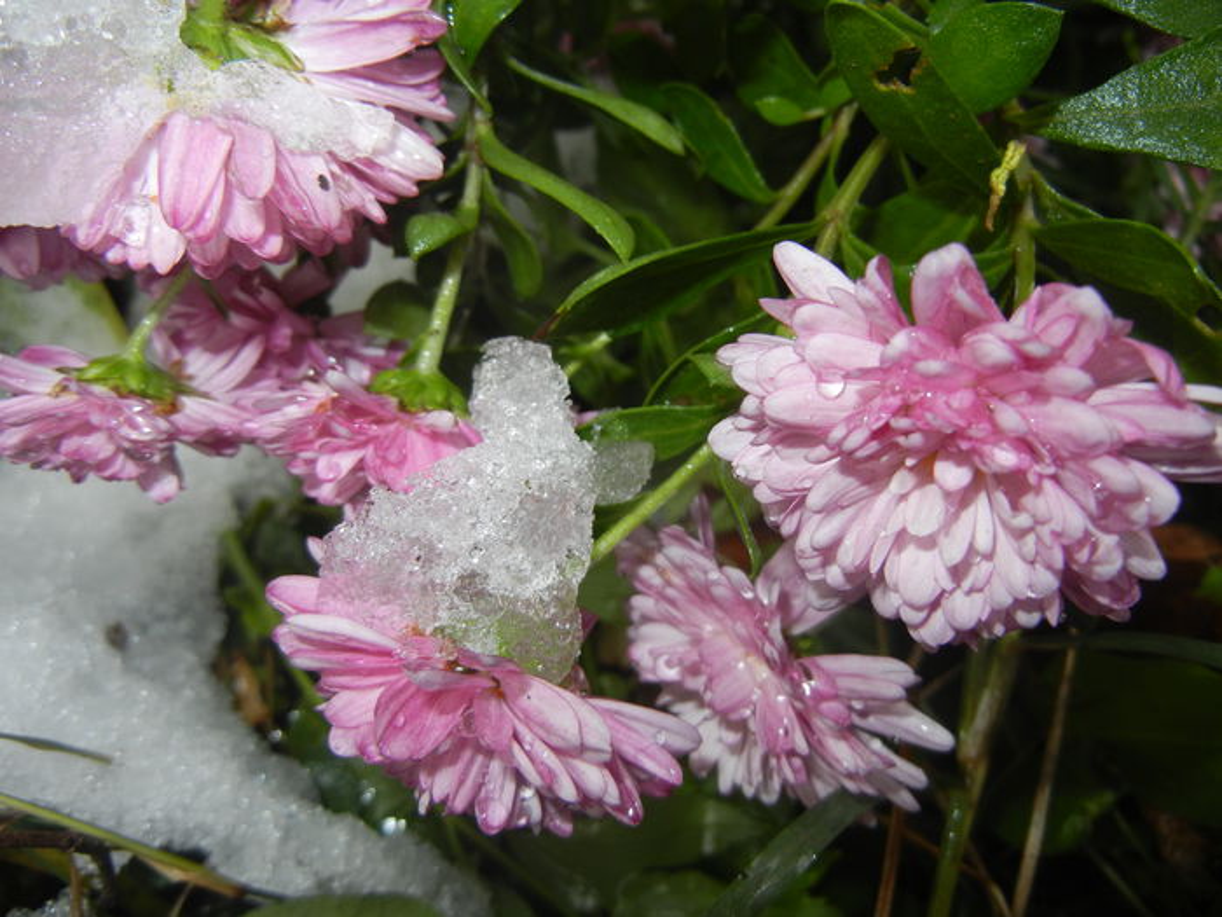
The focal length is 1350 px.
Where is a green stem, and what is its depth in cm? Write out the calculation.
Position in the image: (451, 275)
Opposite edges: (426, 372), (472, 133)
Span in pixels = √((472 − 426)² + (372 − 133)²) = 243 px
Real span ≈ 3.0 cm
Distance from the camera = focal length × real span ÷ span in pixels = 1350 × 3.0 ÷ 243 = 16.7 cm
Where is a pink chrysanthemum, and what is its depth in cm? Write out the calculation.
Position in the image: (473, 720)
Opposite edges: (274, 636), (662, 793)
Span in pixels = √((662 − 274)² + (793 − 636)²) = 419 px
Real span ≈ 4.5 cm
Distance from the camera = focal length × real span ÷ span in pixels = 1350 × 4.5 ÷ 419 = 14.5 cm
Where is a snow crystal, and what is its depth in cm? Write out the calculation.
Position in the image: (486, 524)
Opposite edges: (437, 633), (559, 371)
Span in pixels = √((559 − 437)² + (633 − 371)²) = 289 px
Real span ≈ 3.3 cm
Distance from the camera = focal length × real span ÷ span in pixels = 1350 × 3.3 ÷ 289 = 15.4 cm
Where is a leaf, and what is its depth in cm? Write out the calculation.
Position in the image: (664, 280)
Opposite edges: (552, 322), (817, 224)
Span in pixels = √((817 − 552)² + (322 − 224)²) = 283 px
Real span ≈ 3.4 cm
Distance from the camera = focal length × real span ÷ span in pixels = 1350 × 3.4 ÷ 283 = 16.2 cm
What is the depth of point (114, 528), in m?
0.21
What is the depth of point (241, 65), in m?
0.14
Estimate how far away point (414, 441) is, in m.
0.15
